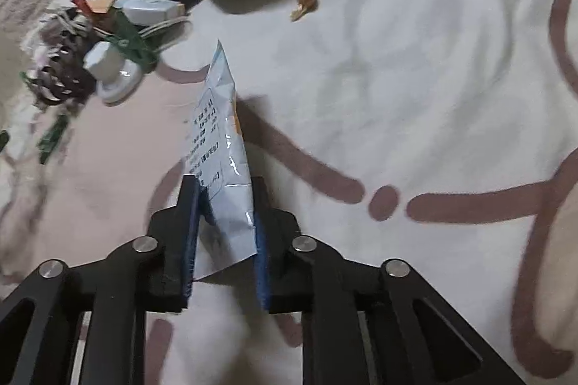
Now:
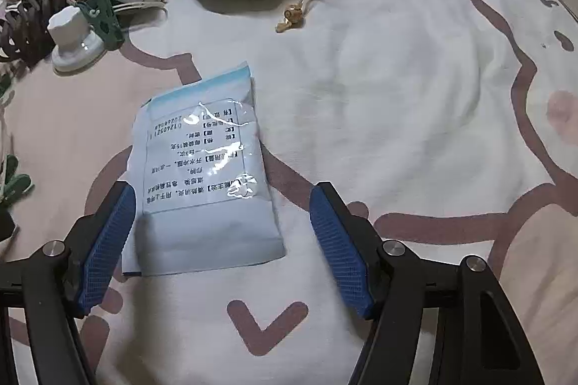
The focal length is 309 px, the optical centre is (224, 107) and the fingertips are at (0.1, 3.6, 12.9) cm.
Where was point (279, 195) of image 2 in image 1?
[306, 190]
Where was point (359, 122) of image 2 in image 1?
[385, 99]
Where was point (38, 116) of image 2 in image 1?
[96, 147]
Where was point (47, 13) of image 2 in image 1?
[83, 52]
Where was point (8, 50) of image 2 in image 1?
[57, 93]
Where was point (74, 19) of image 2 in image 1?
[107, 54]
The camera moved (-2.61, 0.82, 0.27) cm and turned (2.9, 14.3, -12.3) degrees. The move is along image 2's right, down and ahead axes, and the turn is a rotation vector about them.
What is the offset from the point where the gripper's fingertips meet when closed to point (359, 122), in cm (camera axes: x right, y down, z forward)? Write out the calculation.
Same point in image 1: (385, 99)
Lens distortion: significant, but it mostly cancels in the depth
With the camera's turn undone = (385, 99) rotated by (-2.9, -14.3, 12.3) degrees = (294, 138)
Disparity in x = 294 - 359 = -65 px
Pixels from centre = 294 - 224 = 70 px
Depth = (focal length * move right - pixels from centre * move ahead) / disparity = (309 * (-2.61) - 70 * 0.27) / (-65) = (-806.49 - 18.9) / (-65) = -825.39 / (-65) = 12.7 cm
Right of the camera ~ 6.0 cm
Down from the camera ~ 0.6 cm
From the fingertips = (right, down, depth) - fingertips = (6.0, 0.6, 12.7) - (0.1, 3.6, 12.9) = (5.9, -3.0, -0.2) cm
Between the fingers? no
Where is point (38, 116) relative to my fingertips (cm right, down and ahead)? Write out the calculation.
Same point in image 1: (96, 147)
Lens distortion: too large to triangulate
Estimated depth ~ 18.9 cm
Right of the camera ~ -13.1 cm
Down from the camera ~ 0.6 cm
From the fingertips = (right, down, depth) - fingertips = (-13.1, 0.6, 18.9) - (0.1, 3.6, 12.9) = (-13.2, -3.0, 6.0) cm
Between the fingers? no
